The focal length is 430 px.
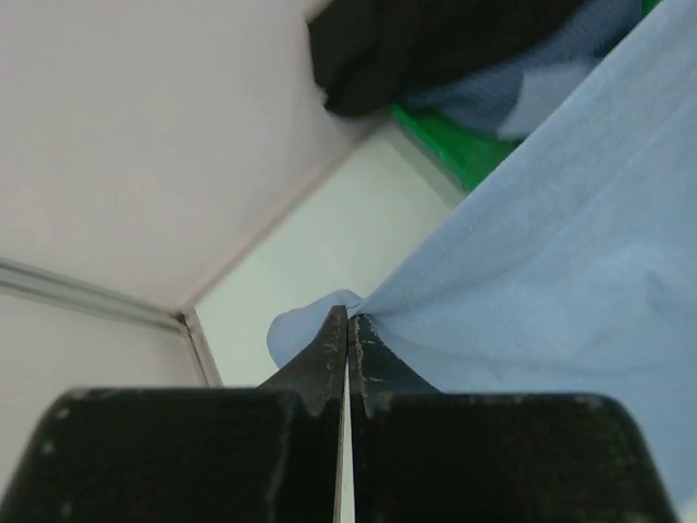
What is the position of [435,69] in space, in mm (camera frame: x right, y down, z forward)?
(106, -248, 541)

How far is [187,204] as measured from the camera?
1.981 feet

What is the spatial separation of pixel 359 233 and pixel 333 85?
19.8cm

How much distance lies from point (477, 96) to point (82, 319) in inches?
24.53

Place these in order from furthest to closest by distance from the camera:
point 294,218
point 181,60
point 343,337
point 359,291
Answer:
point 294,218, point 359,291, point 181,60, point 343,337

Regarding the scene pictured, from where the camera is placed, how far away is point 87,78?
43.7 cm

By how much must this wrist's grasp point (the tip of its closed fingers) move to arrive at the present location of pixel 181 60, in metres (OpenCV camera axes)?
(-0.192, -0.243, 0.319)

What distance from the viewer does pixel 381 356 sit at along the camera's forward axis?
93 millimetres

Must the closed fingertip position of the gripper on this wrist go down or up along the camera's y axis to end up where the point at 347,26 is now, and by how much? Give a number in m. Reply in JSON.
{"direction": "up", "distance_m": 0.289}

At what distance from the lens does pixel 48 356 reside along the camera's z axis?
0.503 metres

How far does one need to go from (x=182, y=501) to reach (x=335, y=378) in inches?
2.20

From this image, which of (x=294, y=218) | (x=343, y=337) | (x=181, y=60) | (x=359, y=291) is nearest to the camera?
(x=343, y=337)

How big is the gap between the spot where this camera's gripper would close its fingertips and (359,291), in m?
0.415

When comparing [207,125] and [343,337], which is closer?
[343,337]

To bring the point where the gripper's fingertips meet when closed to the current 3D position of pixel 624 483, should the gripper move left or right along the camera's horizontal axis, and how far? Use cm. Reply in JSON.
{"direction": "right", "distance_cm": 2.0}

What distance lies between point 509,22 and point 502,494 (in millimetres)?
592

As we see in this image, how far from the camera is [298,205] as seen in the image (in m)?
0.680

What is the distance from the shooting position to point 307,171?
26.25 inches

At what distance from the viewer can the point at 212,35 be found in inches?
18.38

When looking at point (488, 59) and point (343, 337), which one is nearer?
point (343, 337)

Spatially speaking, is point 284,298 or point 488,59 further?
point 284,298

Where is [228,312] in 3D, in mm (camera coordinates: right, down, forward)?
(-203, 84, 678)

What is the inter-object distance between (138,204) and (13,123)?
0.163 metres

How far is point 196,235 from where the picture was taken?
2.144ft

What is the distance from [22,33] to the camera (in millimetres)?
387

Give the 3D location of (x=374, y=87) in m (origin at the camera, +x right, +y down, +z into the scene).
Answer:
(0.027, -0.219, 0.530)

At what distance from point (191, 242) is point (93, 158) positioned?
0.195m
